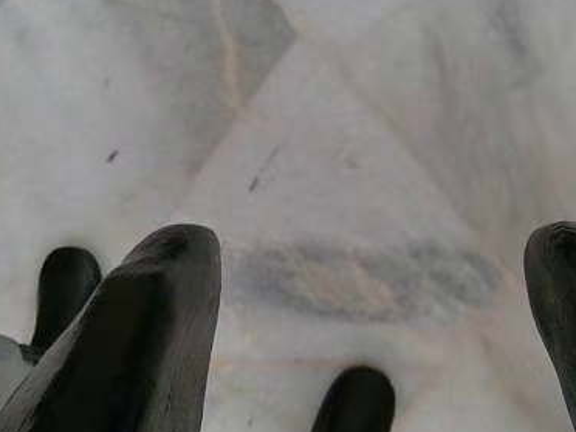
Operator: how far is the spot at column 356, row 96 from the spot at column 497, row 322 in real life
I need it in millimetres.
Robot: Looks like 277 mm.
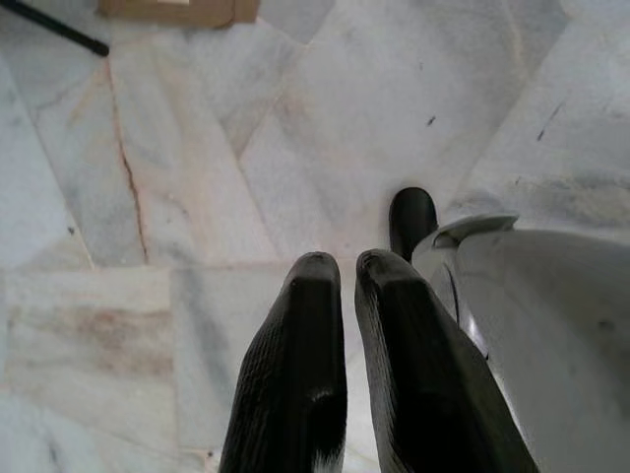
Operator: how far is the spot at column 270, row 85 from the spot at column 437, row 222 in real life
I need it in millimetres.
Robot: Looks like 352 mm.
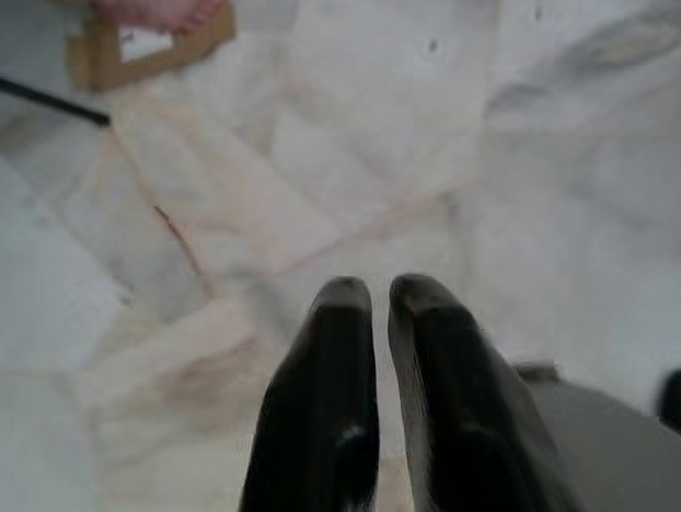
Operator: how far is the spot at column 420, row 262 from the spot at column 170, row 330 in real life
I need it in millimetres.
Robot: Looks like 422 mm.
